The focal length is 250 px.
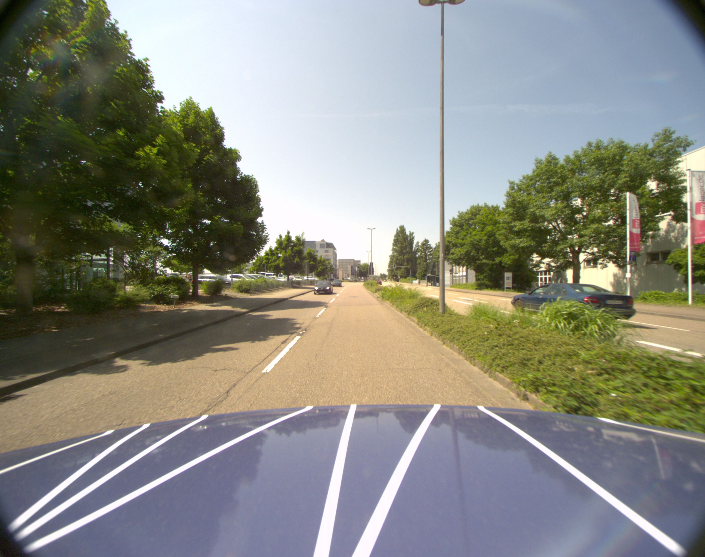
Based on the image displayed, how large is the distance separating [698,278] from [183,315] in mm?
28025

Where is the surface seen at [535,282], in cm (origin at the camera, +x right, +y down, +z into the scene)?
(3139, 27, 4287)

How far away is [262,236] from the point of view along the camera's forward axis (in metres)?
15.7

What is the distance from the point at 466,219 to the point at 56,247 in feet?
169

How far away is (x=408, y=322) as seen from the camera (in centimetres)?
871

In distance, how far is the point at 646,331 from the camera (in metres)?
7.57

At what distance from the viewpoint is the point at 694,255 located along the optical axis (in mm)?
14530

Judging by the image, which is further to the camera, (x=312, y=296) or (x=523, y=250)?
(x=523, y=250)

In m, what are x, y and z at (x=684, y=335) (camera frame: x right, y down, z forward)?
(9.60, 1.57, 7.19)

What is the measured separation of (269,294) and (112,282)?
10313 mm

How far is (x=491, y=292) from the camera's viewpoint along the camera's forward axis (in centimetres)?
2890

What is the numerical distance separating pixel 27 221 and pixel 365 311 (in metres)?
11.0

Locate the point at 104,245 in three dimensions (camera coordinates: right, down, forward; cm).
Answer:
(-725, -104, 721)

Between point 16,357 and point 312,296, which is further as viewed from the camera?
point 312,296

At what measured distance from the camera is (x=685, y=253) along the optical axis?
50.4 feet

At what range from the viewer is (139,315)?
10.1 metres

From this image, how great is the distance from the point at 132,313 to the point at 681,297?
28.3m

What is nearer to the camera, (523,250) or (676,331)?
(676,331)

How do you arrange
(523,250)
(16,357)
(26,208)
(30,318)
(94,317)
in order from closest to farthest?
(16,357), (26,208), (30,318), (94,317), (523,250)

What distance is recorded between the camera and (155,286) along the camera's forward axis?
42.2 feet

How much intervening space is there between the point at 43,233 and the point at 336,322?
29.8 ft

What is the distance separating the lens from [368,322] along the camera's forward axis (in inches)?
352

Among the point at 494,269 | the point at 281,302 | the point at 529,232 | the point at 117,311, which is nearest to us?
the point at 117,311
